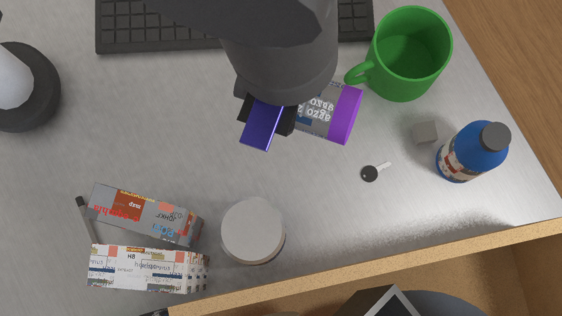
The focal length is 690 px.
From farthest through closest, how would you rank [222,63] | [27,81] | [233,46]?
1. [222,63]
2. [27,81]
3. [233,46]

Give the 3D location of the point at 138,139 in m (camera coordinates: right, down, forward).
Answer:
(-0.181, -0.023, 0.876)

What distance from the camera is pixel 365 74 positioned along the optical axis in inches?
33.85

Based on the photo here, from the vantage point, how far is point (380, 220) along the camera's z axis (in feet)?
2.812

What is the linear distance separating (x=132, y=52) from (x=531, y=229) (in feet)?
1.746

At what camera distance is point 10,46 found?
861mm

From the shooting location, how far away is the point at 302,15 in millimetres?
282

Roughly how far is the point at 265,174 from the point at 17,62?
0.322 metres

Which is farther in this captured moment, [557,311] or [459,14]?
[459,14]

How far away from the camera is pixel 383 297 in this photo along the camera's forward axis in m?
0.630

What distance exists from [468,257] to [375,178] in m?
0.148

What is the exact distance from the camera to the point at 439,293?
0.735m

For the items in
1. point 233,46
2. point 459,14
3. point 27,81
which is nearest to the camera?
point 233,46

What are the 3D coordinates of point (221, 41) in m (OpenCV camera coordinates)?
(-0.034, -0.067, 0.396)

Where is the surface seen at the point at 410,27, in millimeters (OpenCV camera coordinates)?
(161, -162, 860)

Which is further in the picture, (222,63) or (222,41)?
(222,63)

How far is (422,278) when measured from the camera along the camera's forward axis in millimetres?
842

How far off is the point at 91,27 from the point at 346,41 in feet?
1.087

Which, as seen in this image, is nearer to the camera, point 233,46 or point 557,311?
point 233,46

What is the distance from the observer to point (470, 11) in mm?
1869

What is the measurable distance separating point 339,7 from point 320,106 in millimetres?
359

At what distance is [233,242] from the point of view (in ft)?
2.443

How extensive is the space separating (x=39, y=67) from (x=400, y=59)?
0.453 metres
